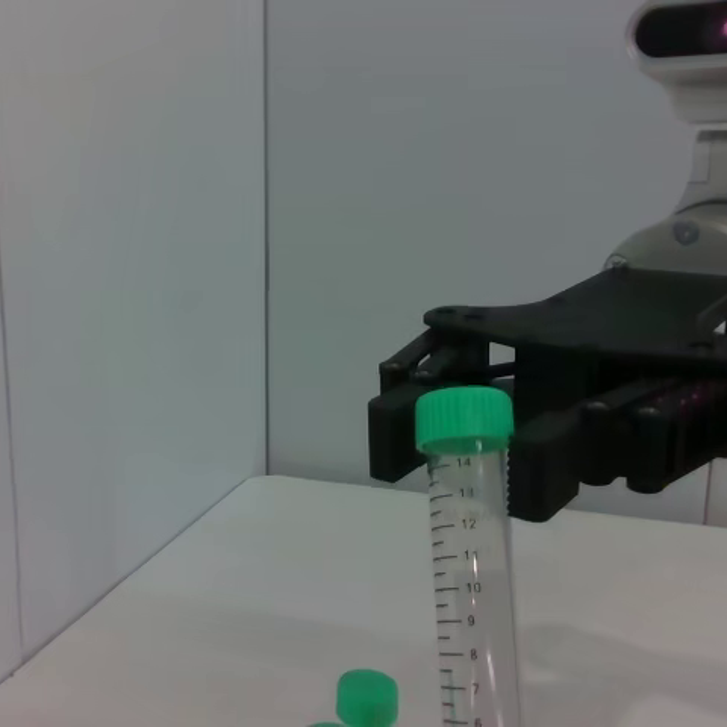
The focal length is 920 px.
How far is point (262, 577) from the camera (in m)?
0.655
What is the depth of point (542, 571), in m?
0.668
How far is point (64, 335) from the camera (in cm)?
54.3
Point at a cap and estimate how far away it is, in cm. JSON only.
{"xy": [367, 692], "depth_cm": 29.6}
